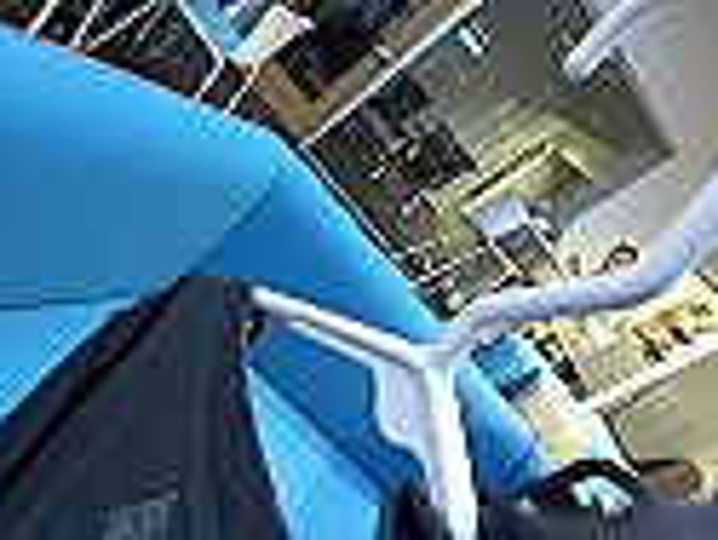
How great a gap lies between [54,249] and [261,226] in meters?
0.36

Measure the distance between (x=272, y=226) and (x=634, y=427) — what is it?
167.93 inches

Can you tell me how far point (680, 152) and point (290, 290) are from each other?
3.70 metres

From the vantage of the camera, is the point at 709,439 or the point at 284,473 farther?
the point at 709,439

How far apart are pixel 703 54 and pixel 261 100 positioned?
293.7 centimetres

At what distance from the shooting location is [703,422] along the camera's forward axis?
4.03 meters

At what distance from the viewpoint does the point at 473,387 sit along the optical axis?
1.06 m

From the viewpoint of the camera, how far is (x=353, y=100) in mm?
3712

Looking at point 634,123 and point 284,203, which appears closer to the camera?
point 284,203

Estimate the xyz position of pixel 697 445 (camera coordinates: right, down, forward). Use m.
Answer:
(2.566, 1.333, 3.987)

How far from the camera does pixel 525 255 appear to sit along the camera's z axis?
3634 millimetres

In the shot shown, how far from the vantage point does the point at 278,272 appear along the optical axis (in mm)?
927

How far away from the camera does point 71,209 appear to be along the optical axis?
57.6cm

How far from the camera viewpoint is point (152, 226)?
0.72 meters

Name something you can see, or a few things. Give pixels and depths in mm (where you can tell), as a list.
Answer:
- hanger (427, 376)
- sofa (14, 175): 486 mm
- garment (146, 433)

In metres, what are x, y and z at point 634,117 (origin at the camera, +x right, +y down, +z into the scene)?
(1.987, -1.100, 3.849)

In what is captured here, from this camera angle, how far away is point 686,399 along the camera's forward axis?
4131mm

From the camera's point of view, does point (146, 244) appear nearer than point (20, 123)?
No
